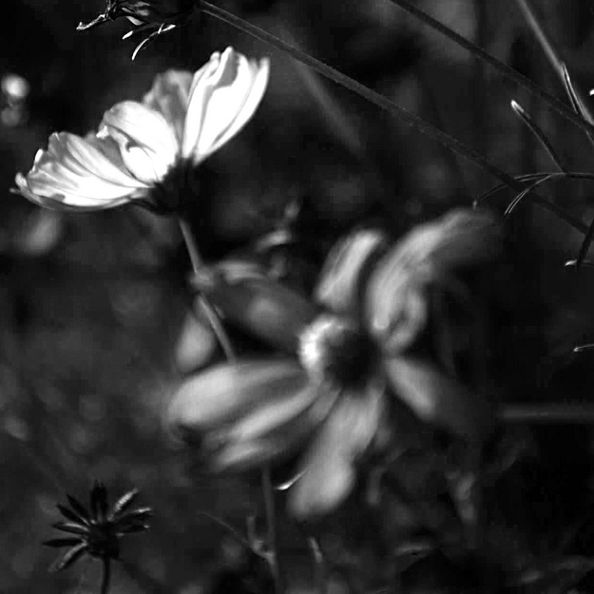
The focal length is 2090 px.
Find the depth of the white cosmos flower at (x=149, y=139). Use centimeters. Close to 49.8cm.
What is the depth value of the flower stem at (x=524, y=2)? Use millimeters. It's roughly 522mm from the lens.
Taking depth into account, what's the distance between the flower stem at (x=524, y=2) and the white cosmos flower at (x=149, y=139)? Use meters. They're about 0.101m apart.
